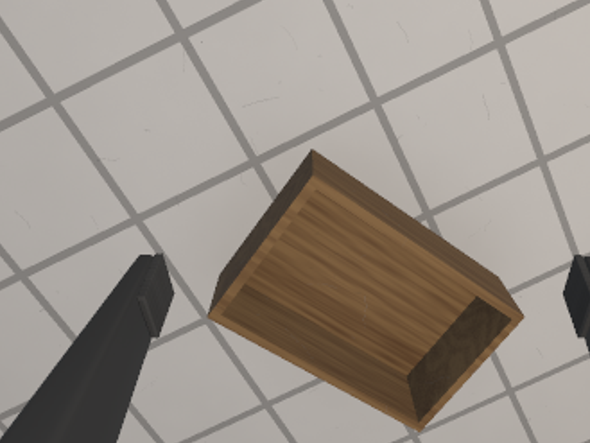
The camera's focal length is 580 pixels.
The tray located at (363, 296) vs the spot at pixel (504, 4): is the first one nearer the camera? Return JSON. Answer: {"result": false}
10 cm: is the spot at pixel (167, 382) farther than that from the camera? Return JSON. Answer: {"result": true}
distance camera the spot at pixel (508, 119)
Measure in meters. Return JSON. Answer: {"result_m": 0.247}
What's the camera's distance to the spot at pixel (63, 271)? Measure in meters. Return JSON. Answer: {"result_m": 0.279}
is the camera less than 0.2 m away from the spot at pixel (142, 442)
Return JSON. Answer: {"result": false}
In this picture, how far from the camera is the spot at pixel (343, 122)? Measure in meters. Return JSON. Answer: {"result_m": 0.250}
